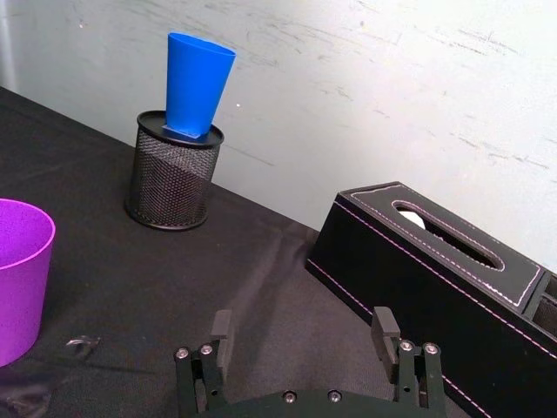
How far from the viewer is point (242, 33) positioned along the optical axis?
636 mm

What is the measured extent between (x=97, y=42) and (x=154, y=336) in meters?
0.75

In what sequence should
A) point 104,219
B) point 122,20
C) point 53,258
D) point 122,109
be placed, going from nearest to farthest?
point 53,258 → point 104,219 → point 122,20 → point 122,109

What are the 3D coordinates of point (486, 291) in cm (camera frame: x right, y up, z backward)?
(15.4, -6.0, -25.1)

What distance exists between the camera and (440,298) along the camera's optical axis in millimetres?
271

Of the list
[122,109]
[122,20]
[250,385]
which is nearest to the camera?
[250,385]

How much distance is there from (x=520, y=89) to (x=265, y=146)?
1.448 feet

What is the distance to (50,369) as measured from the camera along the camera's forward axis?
20.2 centimetres

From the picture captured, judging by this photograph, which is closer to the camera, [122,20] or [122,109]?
[122,20]

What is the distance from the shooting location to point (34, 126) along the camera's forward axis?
446 mm

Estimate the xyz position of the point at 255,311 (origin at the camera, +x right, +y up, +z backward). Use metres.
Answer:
(-0.019, -0.087, -0.293)

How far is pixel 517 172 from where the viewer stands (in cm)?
56.6

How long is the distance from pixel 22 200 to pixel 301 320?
0.923 feet

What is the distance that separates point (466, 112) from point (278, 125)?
0.33m

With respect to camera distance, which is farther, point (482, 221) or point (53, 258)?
point (482, 221)

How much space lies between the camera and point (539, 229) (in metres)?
0.59

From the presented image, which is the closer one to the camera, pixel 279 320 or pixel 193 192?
pixel 279 320

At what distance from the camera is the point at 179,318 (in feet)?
0.86

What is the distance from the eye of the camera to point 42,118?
0.47 metres

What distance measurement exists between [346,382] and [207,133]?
0.856ft

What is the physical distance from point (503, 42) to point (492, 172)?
0.20 m

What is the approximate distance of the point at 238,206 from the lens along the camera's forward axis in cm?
43.2

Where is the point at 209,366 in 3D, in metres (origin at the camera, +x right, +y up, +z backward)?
(-0.027, -0.061, -0.133)
